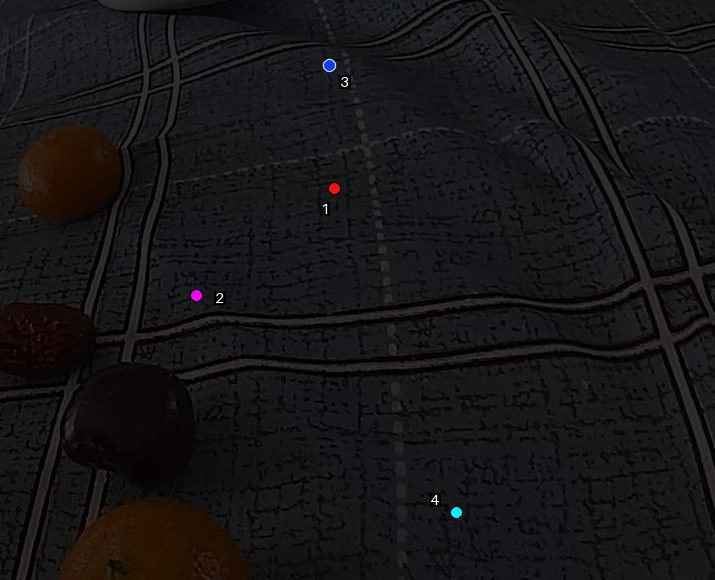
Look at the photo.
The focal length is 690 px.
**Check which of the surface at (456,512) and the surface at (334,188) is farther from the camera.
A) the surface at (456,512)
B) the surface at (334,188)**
B

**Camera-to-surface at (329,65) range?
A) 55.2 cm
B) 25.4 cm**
B

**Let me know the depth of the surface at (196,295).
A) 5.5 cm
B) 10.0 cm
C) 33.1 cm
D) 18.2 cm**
D

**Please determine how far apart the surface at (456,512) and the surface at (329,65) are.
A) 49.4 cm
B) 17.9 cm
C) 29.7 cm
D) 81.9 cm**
B

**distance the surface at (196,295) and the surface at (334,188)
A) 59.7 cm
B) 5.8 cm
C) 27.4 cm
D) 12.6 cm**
B

